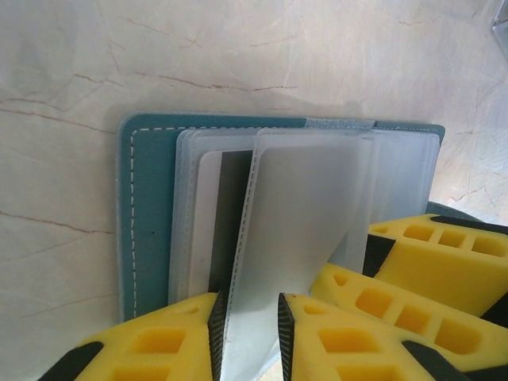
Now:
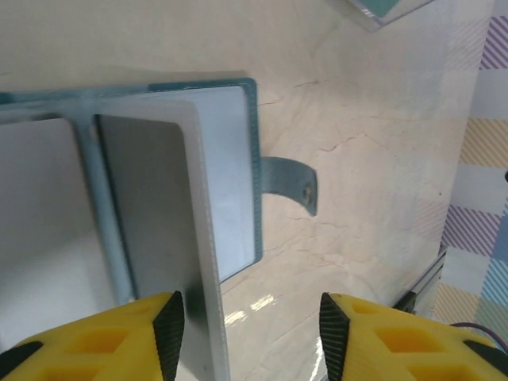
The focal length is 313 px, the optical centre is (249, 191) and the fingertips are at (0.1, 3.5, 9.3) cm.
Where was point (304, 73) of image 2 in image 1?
[466, 122]
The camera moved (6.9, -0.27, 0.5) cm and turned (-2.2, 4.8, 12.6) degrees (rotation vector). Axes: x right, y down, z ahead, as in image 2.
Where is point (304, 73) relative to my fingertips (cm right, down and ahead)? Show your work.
Same point in image 1: (466, 122)
Lens distortion: small
Corrected for the turn = (466, 122) rotated by (2.2, -4.8, -12.6) degrees = (411, 72)
Shift in x = 411 - 304 = 107 px
Pixels from centre = 411 - 249 = 162 px
Depth = (focal length * move right - pixels from centre * move ahead) / shift = (313 * 6.9 - 162 * 0.5) / 107 = (2159.7 - 81) / 107 = 2078.7 / 107 = 19.4 cm
Right of the camera = (x - centre x) * depth / focal length = (304 - 249) * 19.4 / 313 = 3.4 cm
Down from the camera = (y - centre y) * depth / focal length = (73 - 191) * 19.4 / 313 = -7.3 cm
Offset = (right, down, depth) - fingertips = (3.4, -7.3, 19.4) - (0.1, 3.5, 9.3) = (3.3, -10.8, 10.1) cm
Between the fingers? no
